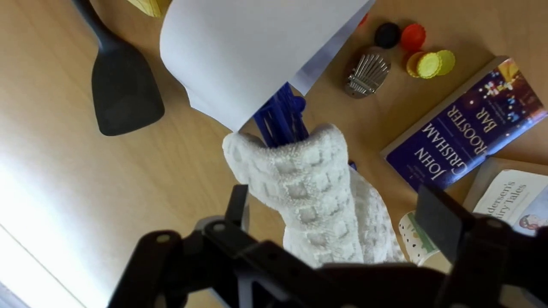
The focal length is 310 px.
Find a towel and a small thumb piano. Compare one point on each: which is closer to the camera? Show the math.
Towel: pixel (308, 201), depth ≈ 20.3 cm
Small thumb piano: pixel (367, 72), depth ≈ 39.1 cm
Comparison: 20.3 < 39.1
Closer: towel
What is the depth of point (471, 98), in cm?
39.8
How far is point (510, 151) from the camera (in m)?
0.453
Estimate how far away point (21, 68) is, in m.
0.419
